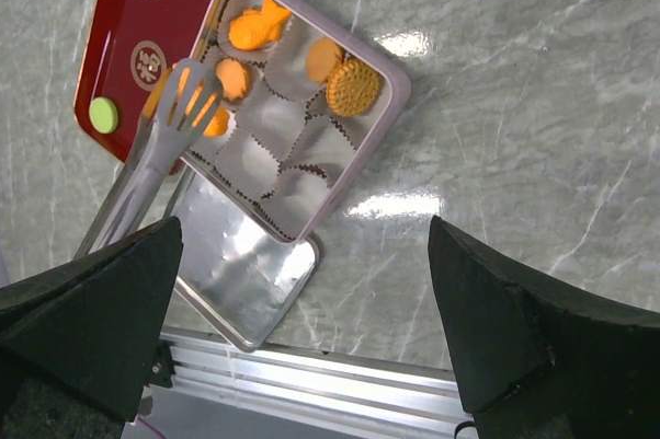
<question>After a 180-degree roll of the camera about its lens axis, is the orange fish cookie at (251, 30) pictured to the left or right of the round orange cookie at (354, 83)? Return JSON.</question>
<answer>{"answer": "right"}</answer>
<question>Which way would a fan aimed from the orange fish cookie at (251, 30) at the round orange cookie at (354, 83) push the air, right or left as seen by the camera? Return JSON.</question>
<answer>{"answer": "right"}</answer>
